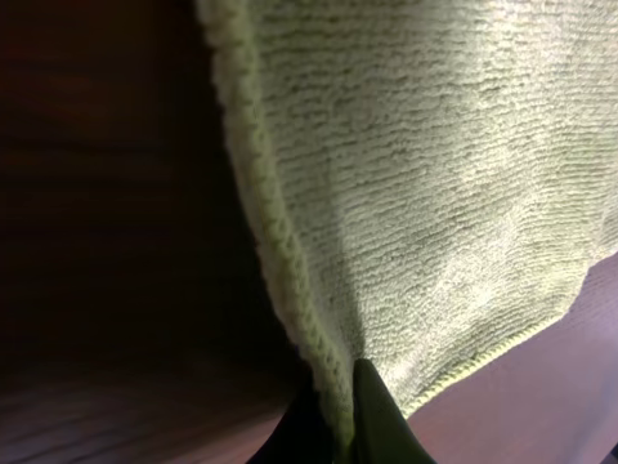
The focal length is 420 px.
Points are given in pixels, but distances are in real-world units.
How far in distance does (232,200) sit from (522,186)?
0.268 ft

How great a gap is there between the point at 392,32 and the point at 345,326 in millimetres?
57

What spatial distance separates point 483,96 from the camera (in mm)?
86

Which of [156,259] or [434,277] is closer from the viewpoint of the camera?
[156,259]

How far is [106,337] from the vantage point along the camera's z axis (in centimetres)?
6.4

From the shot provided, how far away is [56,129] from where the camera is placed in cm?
5.0

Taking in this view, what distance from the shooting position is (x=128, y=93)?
0.172 ft

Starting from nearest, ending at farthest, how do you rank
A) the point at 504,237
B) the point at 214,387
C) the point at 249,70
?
the point at 249,70 < the point at 214,387 < the point at 504,237

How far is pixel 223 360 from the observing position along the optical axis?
7.8 centimetres

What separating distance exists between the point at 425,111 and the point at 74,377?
7.3 cm

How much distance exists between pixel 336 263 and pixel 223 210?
0.03 metres

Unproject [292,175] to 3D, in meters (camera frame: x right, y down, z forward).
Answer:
(-0.003, -0.009, 0.069)

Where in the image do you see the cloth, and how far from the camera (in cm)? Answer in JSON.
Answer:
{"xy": [465, 169], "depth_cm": 9.2}

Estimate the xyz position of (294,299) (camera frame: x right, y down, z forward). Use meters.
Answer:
(-0.003, 0.012, 0.077)

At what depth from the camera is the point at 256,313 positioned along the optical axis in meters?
0.08

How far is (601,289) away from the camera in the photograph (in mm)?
225

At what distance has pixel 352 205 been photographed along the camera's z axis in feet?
0.26

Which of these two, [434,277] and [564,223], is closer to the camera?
[434,277]
